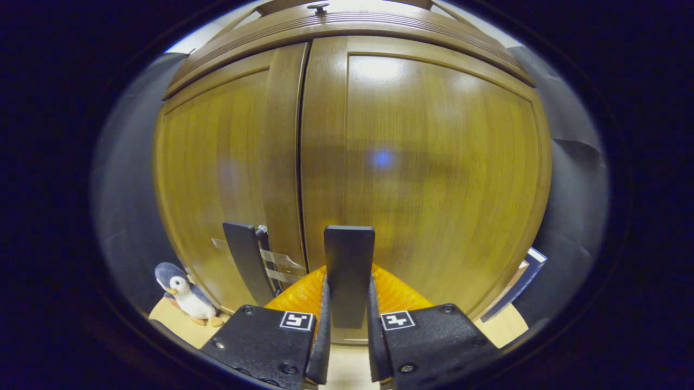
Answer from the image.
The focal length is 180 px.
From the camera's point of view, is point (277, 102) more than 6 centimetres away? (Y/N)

Y

